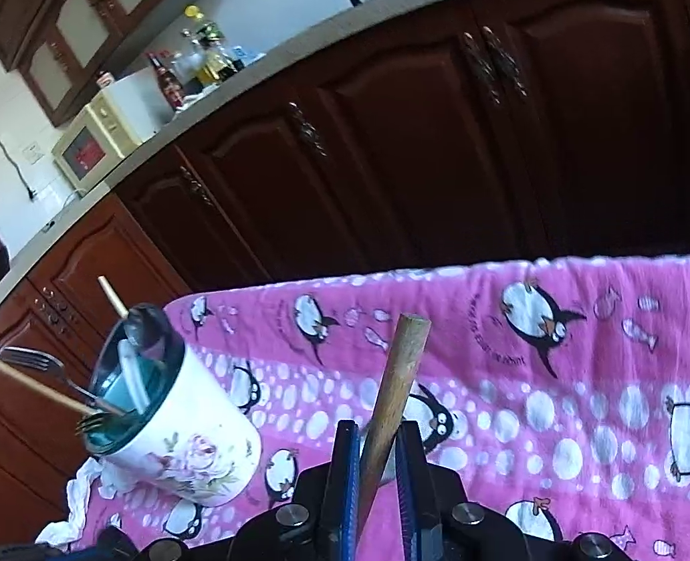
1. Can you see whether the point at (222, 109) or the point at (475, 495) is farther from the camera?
the point at (222, 109)
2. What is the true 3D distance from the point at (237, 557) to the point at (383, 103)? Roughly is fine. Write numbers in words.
eighty-four centimetres
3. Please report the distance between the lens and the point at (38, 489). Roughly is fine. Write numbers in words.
eighty-five centimetres
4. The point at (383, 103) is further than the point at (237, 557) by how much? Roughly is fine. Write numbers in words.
seventy-two centimetres
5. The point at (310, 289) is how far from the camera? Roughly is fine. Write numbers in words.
thirty-seven centimetres
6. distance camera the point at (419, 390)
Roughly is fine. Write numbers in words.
twenty-eight centimetres
